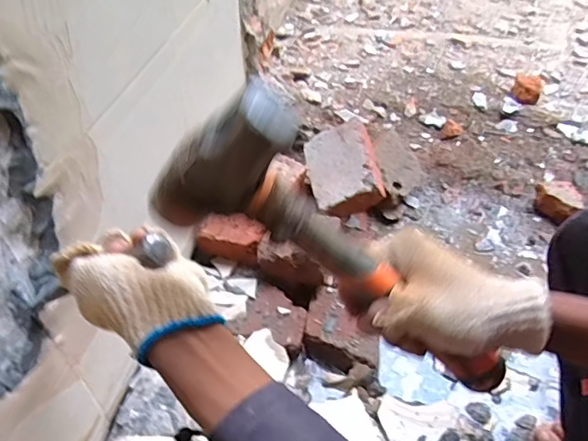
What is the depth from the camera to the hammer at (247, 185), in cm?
33.4
